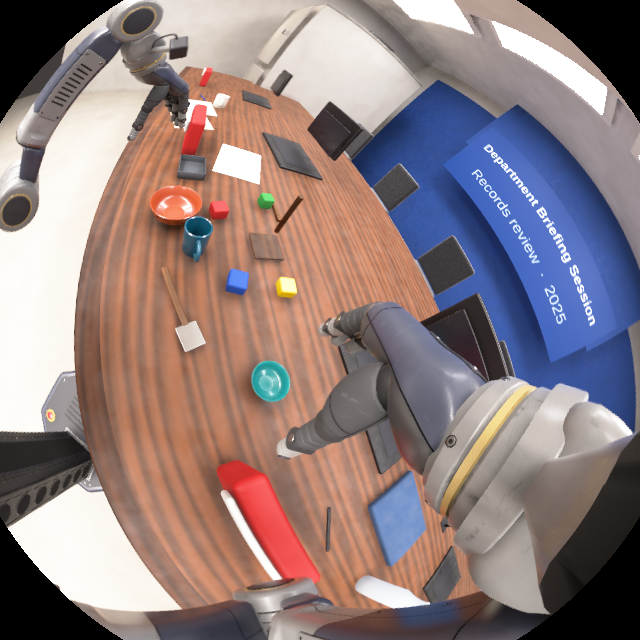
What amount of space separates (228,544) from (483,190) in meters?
3.728

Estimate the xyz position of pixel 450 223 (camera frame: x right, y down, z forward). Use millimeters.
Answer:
(2047, -1514, 2922)

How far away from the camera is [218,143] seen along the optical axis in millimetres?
739

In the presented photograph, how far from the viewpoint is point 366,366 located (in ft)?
0.338

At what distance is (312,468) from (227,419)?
0.765 ft

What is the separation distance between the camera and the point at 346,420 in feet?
0.329

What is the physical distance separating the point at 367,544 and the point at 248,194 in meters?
1.215

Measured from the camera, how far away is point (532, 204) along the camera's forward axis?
1.649 metres

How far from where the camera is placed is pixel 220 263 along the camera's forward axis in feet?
1.773

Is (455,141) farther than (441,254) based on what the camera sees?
Yes

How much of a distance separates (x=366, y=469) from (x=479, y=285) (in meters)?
3.250

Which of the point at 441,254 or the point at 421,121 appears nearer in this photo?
the point at 441,254

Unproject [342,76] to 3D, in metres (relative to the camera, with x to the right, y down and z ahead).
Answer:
(0.297, -3.216, 1.726)

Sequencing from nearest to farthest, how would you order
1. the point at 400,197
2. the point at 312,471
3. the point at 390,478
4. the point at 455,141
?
the point at 312,471 < the point at 390,478 < the point at 400,197 < the point at 455,141

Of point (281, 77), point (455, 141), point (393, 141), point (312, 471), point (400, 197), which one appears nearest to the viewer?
point (312, 471)

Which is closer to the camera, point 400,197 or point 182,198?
point 182,198

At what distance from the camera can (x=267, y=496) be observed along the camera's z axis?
0.248 metres

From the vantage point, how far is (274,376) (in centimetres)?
49.8

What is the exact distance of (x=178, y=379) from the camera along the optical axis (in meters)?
0.379

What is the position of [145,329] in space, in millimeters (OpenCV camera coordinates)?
(-361, 20, 371)

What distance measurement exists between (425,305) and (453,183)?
3.036 m

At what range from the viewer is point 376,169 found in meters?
3.761

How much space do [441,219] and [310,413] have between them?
3.679m
